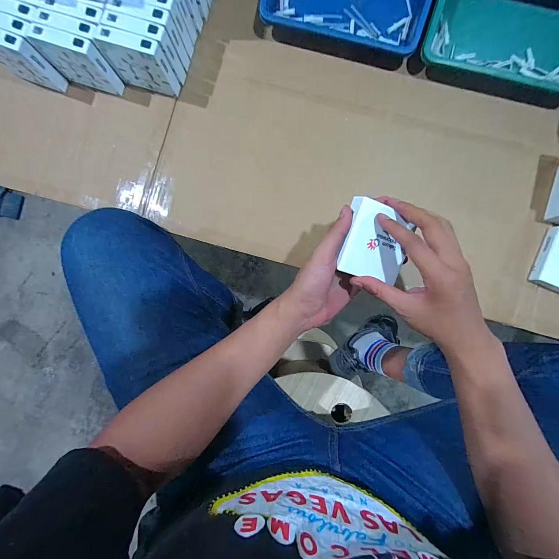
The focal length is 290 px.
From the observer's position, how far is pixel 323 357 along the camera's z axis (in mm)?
831

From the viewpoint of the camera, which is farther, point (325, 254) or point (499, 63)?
point (499, 63)

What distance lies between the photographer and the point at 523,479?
289 millimetres

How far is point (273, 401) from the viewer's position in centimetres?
42.6

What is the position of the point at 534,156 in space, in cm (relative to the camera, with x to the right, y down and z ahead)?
(38.5, -18.6, 43.9)

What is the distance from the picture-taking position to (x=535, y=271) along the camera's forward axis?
43.1 centimetres

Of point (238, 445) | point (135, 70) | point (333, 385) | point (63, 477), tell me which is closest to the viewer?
point (63, 477)

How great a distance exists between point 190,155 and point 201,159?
0.061ft

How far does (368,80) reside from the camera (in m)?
0.446

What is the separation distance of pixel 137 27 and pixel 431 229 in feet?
1.491

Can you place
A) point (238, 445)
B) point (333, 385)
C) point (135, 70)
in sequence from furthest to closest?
point (333, 385), point (135, 70), point (238, 445)

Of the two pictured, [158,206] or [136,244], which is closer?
[136,244]

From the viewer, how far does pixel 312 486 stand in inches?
12.65

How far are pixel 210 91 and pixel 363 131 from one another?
0.832ft

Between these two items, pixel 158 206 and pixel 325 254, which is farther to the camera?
pixel 158 206

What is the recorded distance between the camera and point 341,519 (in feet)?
0.943

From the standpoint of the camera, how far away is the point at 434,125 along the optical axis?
1.511 feet

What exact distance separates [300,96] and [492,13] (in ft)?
1.000

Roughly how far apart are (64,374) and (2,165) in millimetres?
1054

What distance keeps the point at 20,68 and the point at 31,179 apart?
0.522 feet

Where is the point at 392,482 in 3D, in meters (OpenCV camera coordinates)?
(0.147, 0.265, 0.379)

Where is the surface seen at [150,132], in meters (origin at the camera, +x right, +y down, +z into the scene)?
(-0.207, -0.236, 0.468)

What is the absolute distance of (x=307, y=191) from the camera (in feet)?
1.635
